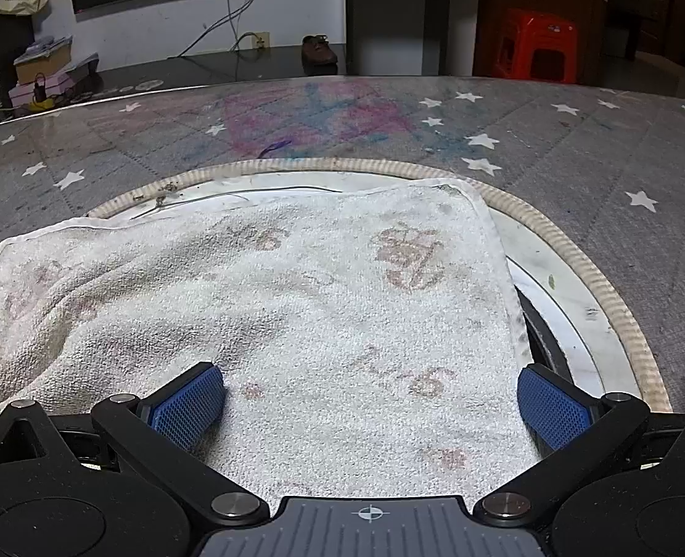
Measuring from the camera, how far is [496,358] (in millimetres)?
171

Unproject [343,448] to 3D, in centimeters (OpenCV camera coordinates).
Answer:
(0.0, 5.7, 14.8)

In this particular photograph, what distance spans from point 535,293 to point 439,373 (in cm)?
6.7

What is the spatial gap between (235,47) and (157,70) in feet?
1.348

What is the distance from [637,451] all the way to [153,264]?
0.209m

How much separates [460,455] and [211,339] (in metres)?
0.104

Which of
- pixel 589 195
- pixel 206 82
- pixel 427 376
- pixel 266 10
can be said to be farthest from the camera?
pixel 266 10

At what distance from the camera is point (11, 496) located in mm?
53

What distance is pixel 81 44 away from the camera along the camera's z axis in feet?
6.240

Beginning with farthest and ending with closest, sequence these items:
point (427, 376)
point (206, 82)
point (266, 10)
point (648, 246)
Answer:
point (266, 10)
point (206, 82)
point (648, 246)
point (427, 376)

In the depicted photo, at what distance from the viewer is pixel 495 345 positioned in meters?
0.176

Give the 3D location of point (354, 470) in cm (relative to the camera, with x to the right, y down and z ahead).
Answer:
(0.3, 6.3, 14.2)

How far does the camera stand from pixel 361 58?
6.463ft

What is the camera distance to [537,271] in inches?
8.27

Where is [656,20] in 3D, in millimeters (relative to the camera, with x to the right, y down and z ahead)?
(3237, -2684, 3405)

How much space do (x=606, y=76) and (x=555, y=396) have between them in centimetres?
346.1

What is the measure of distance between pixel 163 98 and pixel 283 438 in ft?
1.277

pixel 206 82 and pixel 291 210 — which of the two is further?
pixel 206 82

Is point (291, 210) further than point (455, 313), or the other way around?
point (291, 210)

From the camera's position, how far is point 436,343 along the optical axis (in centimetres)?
17.9

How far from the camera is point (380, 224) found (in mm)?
239

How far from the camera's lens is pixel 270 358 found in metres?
0.176

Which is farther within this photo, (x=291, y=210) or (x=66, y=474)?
(x=291, y=210)
